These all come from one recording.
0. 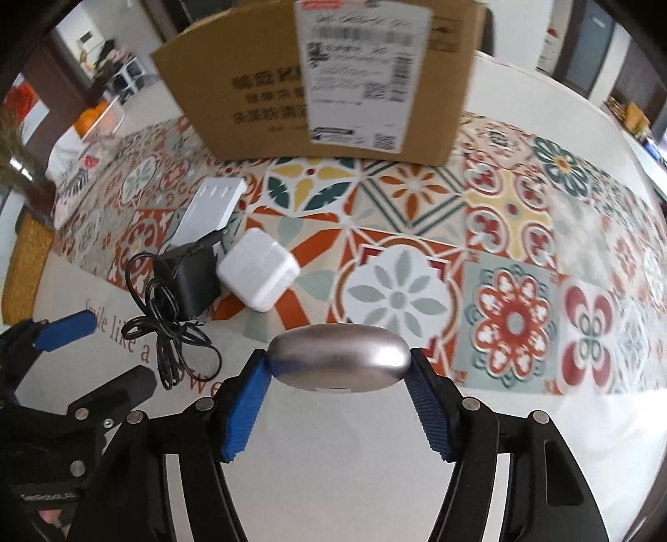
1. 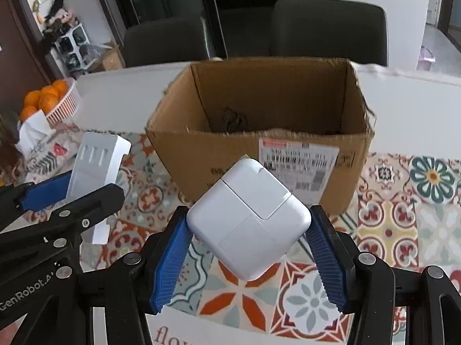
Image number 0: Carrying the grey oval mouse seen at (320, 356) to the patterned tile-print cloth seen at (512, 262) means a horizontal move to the right in the frame.
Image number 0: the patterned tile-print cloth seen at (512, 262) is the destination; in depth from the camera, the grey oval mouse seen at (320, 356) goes farther
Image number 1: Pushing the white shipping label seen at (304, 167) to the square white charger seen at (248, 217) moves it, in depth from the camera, closer
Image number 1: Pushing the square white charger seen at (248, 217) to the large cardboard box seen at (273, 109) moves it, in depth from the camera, farther
